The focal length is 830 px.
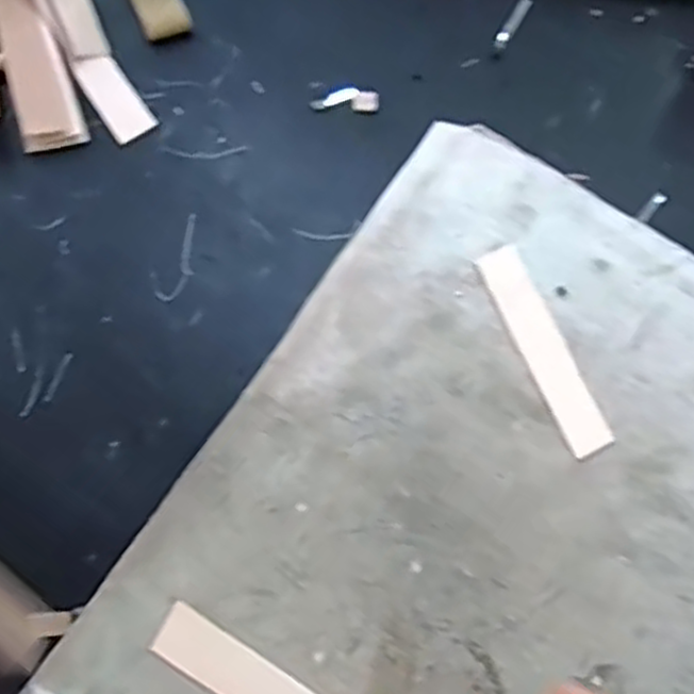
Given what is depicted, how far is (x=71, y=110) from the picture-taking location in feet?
1.25

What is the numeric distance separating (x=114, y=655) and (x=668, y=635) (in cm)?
19.6

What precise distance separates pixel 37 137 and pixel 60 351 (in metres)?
0.10

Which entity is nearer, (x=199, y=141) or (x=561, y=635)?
(x=561, y=635)

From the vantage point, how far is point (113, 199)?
371 mm

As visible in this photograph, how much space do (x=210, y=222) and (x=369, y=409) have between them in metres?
0.12

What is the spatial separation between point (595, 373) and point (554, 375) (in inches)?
0.68

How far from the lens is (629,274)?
1.141 feet

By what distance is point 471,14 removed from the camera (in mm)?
429

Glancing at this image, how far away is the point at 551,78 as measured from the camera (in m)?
0.42

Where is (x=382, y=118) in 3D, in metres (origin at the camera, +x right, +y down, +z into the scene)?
(0.017, -0.108, 0.401)

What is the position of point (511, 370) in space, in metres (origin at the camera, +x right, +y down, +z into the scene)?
(0.064, 0.010, 0.327)

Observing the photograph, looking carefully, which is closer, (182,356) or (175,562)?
(175,562)

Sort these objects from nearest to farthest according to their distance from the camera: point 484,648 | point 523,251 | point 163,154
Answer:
point 484,648 < point 523,251 < point 163,154

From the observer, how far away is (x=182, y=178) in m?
0.38

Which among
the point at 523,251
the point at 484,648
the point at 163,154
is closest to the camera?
the point at 484,648

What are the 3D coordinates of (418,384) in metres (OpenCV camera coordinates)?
(0.028, 0.015, 0.323)

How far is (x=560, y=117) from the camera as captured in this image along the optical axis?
40.9cm

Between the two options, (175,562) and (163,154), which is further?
(163,154)

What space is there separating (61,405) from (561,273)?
0.21 m

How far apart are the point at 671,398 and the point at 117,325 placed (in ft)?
0.75

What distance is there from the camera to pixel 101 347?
34.6 cm

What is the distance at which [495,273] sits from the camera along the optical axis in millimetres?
340
